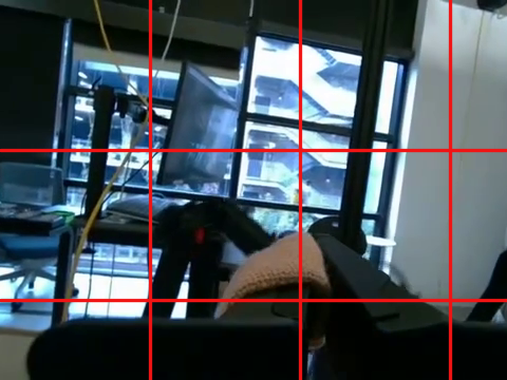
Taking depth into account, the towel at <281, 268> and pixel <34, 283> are 11.3 feet apart.
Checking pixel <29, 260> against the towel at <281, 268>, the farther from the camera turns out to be pixel <29, 260>.
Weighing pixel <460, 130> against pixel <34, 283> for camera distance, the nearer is pixel <460, 130>.
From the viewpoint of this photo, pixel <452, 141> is 8.0 feet away.
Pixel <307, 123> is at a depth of 9.0 feet.
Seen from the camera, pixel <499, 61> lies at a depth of 7.8 feet.
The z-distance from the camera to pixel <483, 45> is 7.8 feet.
